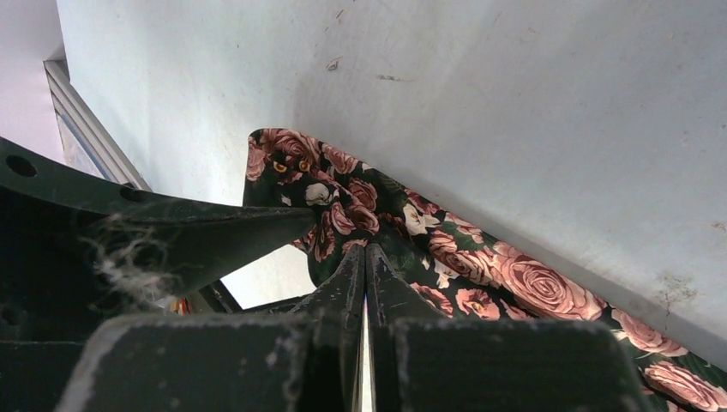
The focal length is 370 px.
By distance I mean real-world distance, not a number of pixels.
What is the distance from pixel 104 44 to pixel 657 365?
17.16 inches

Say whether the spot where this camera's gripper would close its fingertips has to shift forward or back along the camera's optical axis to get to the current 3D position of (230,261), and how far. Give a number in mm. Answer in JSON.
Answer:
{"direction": "forward", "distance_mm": 21}

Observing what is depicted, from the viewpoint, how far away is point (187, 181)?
315mm

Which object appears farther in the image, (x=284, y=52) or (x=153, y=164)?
(x=153, y=164)

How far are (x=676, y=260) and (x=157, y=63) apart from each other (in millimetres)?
327

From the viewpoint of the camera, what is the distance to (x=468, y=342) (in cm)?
3.2

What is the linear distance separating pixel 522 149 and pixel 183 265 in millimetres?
142

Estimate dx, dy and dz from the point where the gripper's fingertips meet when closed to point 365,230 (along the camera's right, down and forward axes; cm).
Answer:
(0.0, -0.7, 2.5)

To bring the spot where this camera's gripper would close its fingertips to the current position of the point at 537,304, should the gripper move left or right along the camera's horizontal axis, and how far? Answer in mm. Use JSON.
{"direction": "right", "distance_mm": 66}

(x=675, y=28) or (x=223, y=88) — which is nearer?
(x=675, y=28)

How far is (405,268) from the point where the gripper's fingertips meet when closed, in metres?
0.026

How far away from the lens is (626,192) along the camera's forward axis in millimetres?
113

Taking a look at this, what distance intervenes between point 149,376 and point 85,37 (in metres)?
0.442

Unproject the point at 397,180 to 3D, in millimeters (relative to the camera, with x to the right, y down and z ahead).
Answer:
(14, -12, 168)

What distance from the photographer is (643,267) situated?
117 millimetres

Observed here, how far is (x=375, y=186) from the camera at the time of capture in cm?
17.3

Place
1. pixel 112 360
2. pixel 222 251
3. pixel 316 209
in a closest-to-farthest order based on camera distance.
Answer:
pixel 112 360
pixel 222 251
pixel 316 209

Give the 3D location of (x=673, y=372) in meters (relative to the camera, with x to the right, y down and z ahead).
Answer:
(0.094, 0.051, 0.112)

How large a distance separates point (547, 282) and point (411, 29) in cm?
10.6

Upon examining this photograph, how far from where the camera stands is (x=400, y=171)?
16.5cm

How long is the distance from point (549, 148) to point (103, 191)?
0.505ft

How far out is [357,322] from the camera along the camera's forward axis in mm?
76

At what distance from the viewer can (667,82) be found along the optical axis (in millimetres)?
98

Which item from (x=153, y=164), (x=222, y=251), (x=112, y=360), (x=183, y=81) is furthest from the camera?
(x=153, y=164)

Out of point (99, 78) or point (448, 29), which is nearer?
point (448, 29)

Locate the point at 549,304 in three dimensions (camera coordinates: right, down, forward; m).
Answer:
(0.067, 0.036, 0.135)

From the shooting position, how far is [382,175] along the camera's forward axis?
0.554 ft
